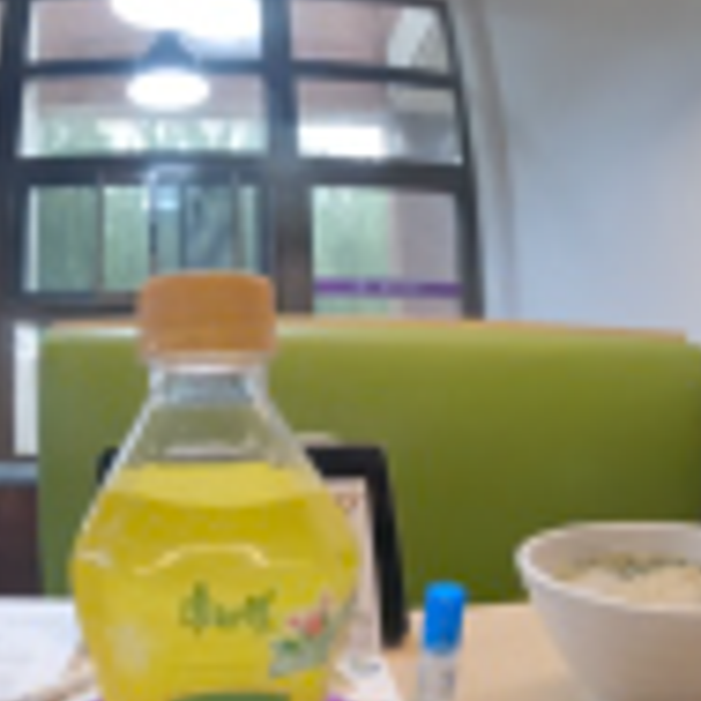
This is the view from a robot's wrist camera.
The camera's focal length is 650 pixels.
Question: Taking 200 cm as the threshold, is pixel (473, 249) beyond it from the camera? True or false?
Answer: true

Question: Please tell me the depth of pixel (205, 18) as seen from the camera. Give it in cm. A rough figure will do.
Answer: Estimated at 296 cm.

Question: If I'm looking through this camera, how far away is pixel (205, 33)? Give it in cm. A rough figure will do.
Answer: That's 296 cm.

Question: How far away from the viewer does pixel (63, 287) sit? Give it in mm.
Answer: Its depth is about 2785 mm.

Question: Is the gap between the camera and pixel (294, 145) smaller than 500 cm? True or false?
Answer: true

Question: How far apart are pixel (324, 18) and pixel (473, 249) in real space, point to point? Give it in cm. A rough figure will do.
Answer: 142 cm or so.

